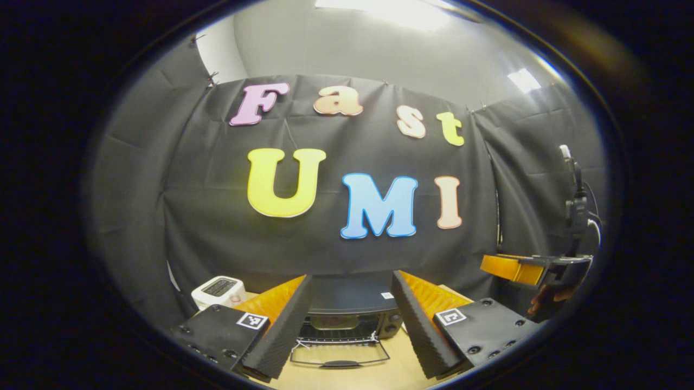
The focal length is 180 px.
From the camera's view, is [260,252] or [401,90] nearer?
[260,252]

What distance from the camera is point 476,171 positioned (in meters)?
0.89

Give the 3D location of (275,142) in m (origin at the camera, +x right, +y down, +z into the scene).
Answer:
(-0.329, -0.292, 0.718)

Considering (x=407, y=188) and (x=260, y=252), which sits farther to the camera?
(x=407, y=188)

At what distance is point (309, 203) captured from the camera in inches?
27.33

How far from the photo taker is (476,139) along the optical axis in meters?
0.92

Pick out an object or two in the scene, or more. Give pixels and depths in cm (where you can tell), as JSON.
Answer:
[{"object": "black electric oven", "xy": [352, 313], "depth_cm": 34.9}, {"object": "wooden table", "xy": [347, 376]}, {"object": "white toaster", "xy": [219, 291], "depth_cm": 38.6}]

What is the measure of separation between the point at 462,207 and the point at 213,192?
130.0 centimetres

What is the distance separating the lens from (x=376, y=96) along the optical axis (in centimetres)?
84.3

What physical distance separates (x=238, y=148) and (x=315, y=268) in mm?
716

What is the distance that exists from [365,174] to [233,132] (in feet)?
2.31

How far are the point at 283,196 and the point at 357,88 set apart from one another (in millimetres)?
812

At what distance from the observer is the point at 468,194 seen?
0.86 m

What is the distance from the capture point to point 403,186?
0.77m

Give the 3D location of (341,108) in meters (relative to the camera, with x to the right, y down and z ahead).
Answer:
(-0.023, -0.538, 0.805)

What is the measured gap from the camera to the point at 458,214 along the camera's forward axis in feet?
2.72

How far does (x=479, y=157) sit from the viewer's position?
901 mm
